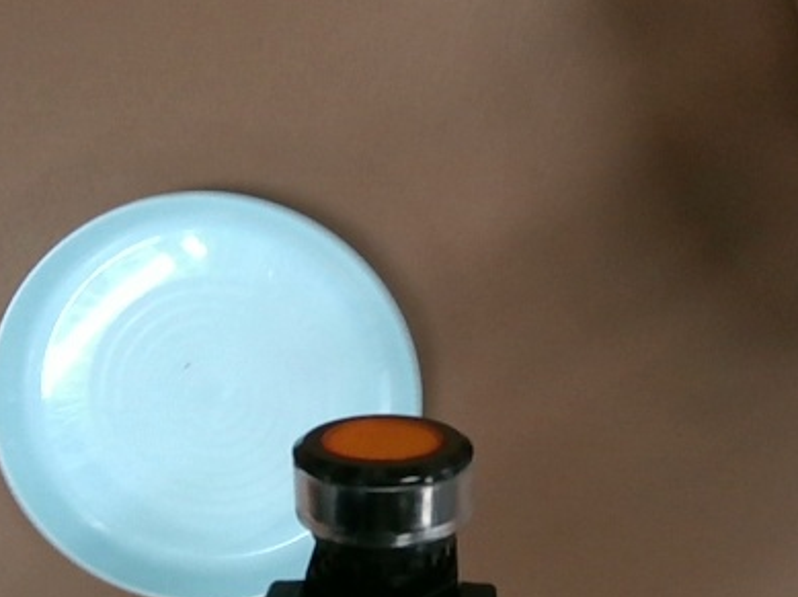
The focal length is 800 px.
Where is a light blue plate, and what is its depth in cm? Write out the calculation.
Location: (197, 327)
Edges: (70, 556), (311, 221)
Size in pixels = √((311 − 70)² + (556 − 221)²) = 413 px
Physical size ≈ 18.6 cm
Distance = focal length × physical size ÷ size in pixels = 800 × 18.6 ÷ 413 = 36.0 cm
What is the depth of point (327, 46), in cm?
34.7
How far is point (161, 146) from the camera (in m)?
0.347
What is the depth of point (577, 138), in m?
0.368
